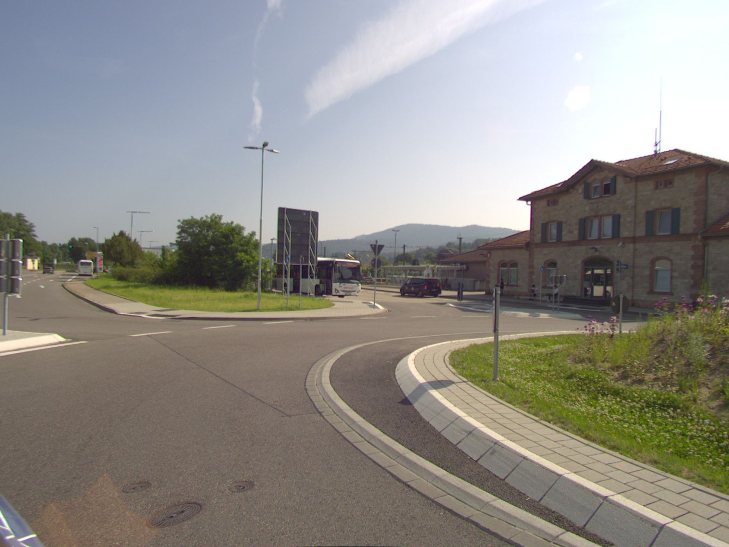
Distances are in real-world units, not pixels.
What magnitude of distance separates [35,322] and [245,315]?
8.13 meters

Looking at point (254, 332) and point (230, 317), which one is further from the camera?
point (230, 317)

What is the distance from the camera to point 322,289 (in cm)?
3583

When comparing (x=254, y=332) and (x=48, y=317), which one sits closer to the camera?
(x=254, y=332)

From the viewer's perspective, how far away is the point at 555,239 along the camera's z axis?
124ft

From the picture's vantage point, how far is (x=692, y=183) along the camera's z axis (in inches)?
1110

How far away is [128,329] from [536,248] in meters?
33.4

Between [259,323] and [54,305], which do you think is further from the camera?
[54,305]

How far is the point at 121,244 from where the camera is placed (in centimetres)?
6244

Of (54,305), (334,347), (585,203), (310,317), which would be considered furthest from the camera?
(585,203)

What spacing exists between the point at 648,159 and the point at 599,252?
7.54 metres

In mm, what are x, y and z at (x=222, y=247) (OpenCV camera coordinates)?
(-12450, -2209, 39384)

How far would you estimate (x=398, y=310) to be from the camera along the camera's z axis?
1094 inches

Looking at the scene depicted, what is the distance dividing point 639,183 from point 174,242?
39.1 meters

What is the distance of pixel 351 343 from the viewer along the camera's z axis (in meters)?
12.1

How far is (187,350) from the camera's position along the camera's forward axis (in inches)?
412

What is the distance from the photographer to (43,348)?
34.4 ft

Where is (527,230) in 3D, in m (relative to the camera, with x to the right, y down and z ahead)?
(15.64, -4.00, 44.21)

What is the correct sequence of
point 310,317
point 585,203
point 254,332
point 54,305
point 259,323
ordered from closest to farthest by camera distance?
point 254,332 → point 259,323 → point 310,317 → point 54,305 → point 585,203

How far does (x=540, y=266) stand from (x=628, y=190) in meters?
7.52

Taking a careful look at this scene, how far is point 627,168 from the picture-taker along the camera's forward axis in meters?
32.4

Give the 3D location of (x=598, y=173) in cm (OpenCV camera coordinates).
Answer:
(1717, -715, 3395)

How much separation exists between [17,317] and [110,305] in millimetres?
6880
